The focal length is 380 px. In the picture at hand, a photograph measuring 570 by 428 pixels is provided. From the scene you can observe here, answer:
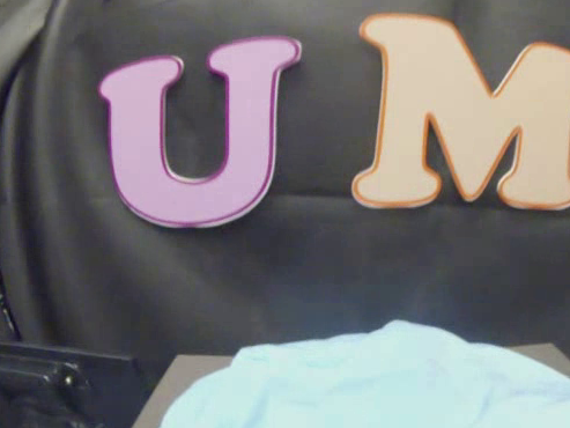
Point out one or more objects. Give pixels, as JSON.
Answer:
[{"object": "light blue button-up shirt", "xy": [399, 421]}]

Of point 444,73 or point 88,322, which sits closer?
point 444,73

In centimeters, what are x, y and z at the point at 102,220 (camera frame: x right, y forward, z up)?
(-29.3, 55.7, 0.9)

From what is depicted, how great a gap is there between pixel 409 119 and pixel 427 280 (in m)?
0.260

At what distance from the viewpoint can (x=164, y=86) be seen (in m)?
0.500

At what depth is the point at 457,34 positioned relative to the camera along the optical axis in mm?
429

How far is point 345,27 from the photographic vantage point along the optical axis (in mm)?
454

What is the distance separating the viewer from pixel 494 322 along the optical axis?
1.621 feet

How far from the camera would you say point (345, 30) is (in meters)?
0.455

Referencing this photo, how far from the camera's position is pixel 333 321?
539 mm

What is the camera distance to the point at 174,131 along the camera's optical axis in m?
0.518

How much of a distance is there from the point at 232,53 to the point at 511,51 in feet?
1.214

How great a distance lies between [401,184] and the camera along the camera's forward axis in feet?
1.570

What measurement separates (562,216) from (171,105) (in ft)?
1.937

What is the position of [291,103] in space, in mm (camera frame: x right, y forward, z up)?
(-1, 487, 168)

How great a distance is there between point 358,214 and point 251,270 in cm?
17.7
